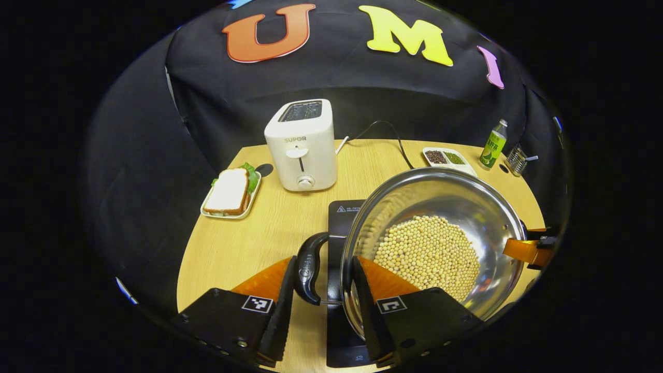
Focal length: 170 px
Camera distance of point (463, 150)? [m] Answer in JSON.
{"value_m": 0.434}
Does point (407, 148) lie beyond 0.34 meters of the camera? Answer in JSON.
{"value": true}
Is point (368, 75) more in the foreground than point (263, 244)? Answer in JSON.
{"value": false}
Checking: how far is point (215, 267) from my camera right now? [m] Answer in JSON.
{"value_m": 0.211}
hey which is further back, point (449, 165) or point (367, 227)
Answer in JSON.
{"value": "point (449, 165)"}
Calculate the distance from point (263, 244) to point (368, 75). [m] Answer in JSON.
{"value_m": 0.564}
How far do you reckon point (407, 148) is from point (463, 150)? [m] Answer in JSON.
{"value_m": 0.247}
